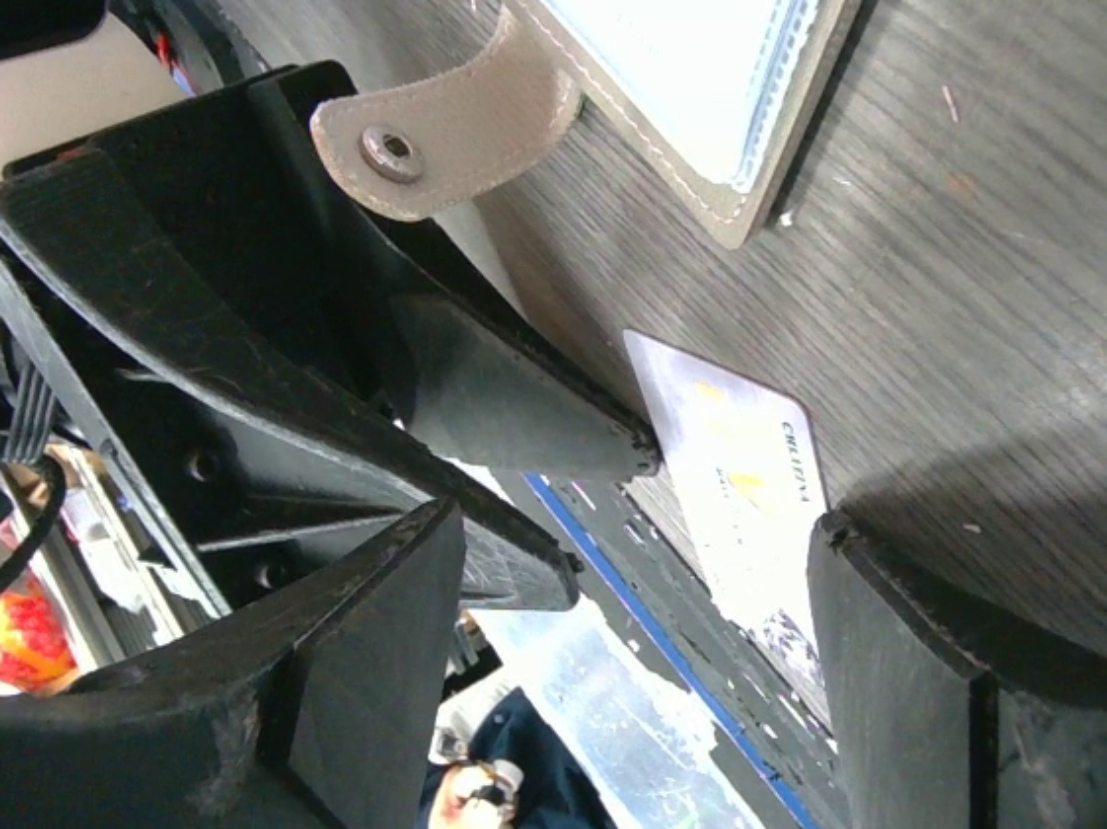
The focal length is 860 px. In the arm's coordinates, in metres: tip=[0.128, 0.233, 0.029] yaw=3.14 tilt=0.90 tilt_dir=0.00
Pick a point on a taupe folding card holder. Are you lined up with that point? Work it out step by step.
Taupe folding card holder: pixel (681, 28)
Spot straight below the gripper: (745, 447)
Offset right in the picture: about -0.003 m
Offset up in the picture: about 0.082 m
Picture right, in the arm's axes = (cos(yaw), sin(yaw)) = (cos(3.14), sin(3.14)) = (-1.000, 0.002)
Picture up, in the arm's axes = (-sin(yaw), cos(yaw)) = (-0.002, -1.000)
Move = offset right * picture right + offset up * picture up = -0.003 * (-1.000, 0.002) + 0.082 * (-0.002, -1.000) = (0.003, -0.082) m
Goal = tip + move = (0.128, 0.233) + (0.003, -0.082) = (0.131, 0.151) m
Distance to move = sqrt(0.003^2 + (-0.082)^2) = 0.082 m
Lined up (within 0.02 m)? 0.082 >= 0.02, so no
